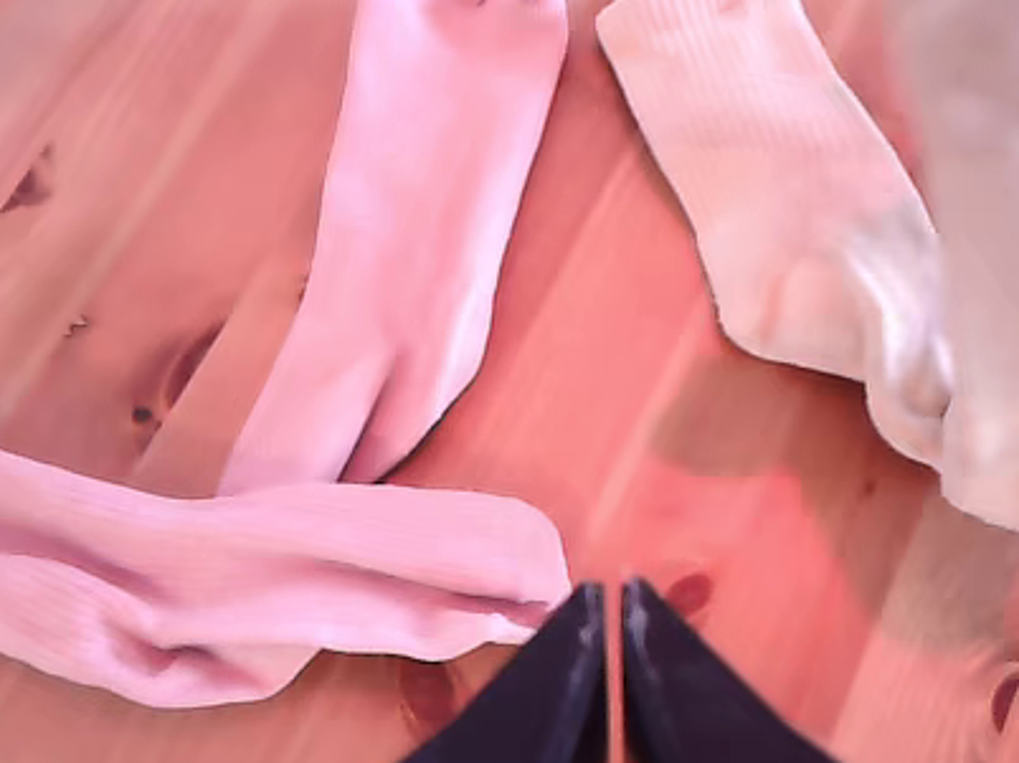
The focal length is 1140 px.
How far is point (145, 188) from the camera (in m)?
0.40
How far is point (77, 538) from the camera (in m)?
0.33
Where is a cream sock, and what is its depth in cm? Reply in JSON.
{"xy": [814, 234], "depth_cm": 36.2}
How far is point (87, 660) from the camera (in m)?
0.31
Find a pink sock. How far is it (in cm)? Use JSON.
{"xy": [452, 57], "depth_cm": 40.9}
